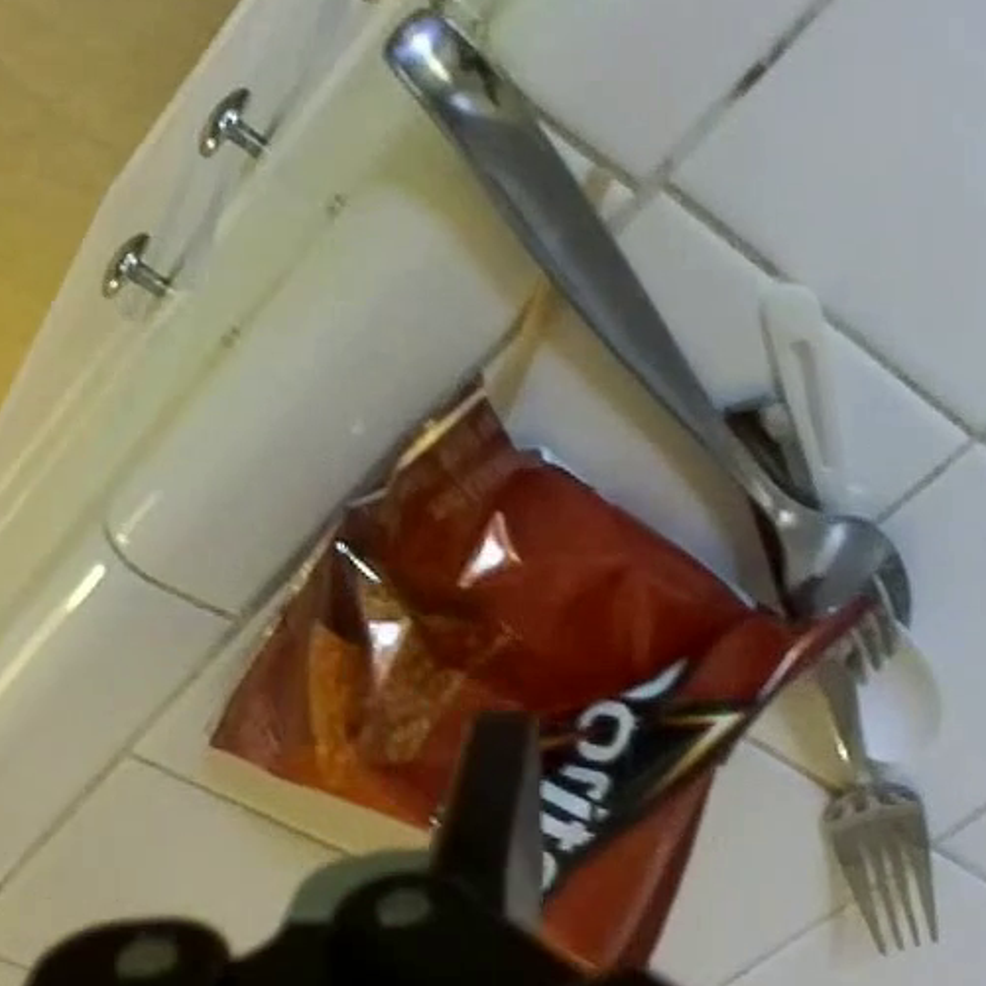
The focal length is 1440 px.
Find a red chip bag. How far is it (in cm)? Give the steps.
Position in the image: (496, 601)
Edges: (319, 553), (707, 785)
Size in the image = √((707 − 319)² + (785 − 553)²) = 452 px
Physical size ≈ 10.3 cm
Distance = focal length × physical size ÷ size in the image = 1440 × 10.3 ÷ 452 = 32.8 cm
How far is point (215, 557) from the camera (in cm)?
35.2
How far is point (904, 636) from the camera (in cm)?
38.2
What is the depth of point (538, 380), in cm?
32.2
